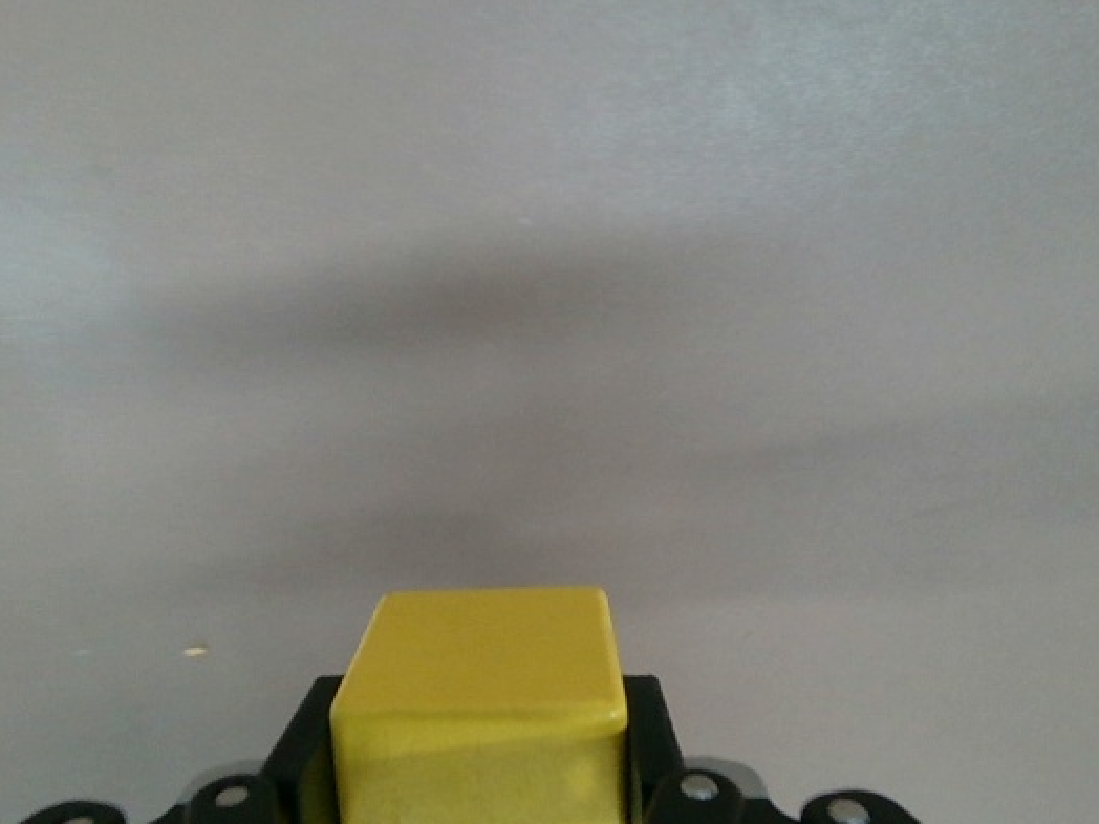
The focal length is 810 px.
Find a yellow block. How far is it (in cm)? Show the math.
Position in the image: (481, 713)
Opposite edges: (334, 752), (623, 752)
Apparent size = 623 - 334 = 289 px
True size ≈ 4.8 cm
Distance = focal length * true size / apparent size = 810 * 4.8 / 289 = 13.5 cm
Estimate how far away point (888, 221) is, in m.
0.24
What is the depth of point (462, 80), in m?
0.24
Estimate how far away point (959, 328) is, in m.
0.24
